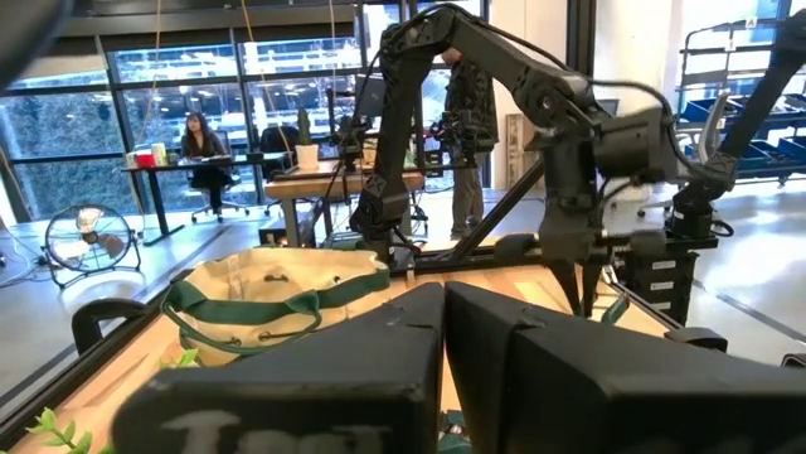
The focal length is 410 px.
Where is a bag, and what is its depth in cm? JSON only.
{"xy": [270, 288], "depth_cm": 44.3}
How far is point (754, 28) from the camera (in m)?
3.959
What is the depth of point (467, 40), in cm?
50.8
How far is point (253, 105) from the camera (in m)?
4.310
